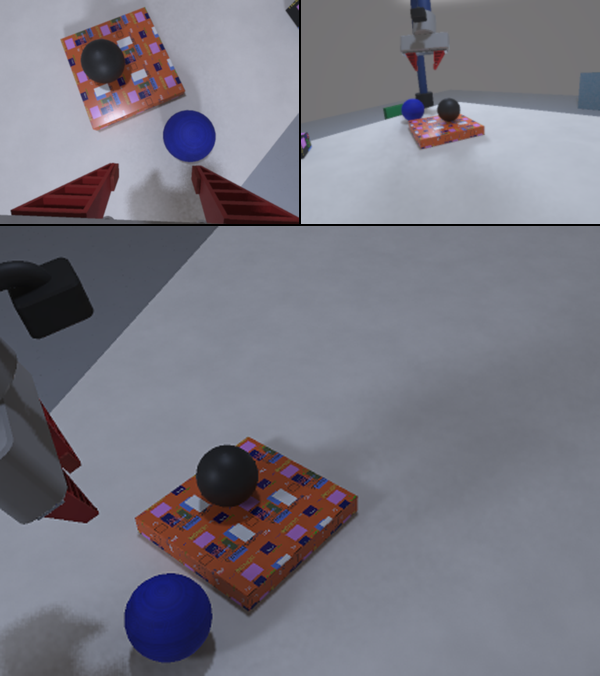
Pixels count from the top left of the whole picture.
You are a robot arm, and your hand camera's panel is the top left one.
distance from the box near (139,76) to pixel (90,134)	4.4 inches.
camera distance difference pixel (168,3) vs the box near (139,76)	1.8 inches.
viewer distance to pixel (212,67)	11.4 inches.
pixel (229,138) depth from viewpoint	10.6 inches.
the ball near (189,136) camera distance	8.1 inches.
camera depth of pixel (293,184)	38.1 inches.
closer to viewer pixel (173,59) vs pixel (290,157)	Pixel (173,59).
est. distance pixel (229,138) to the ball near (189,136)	3.8 inches.
